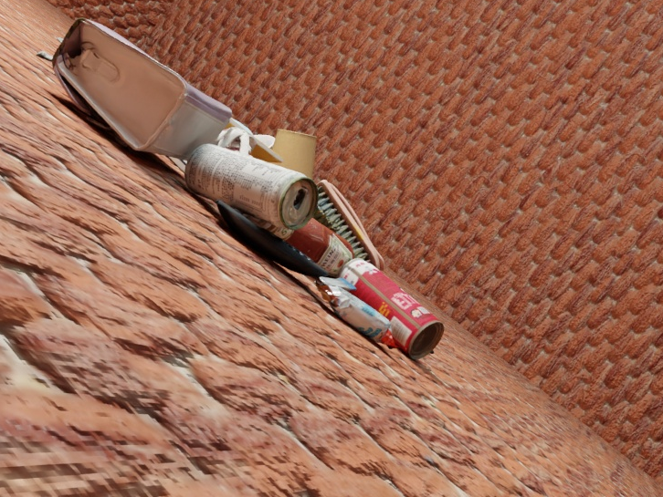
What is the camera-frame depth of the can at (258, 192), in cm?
86.7
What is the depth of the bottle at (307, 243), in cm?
96.9
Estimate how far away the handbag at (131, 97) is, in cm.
91.0
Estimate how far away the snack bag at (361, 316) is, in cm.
83.2
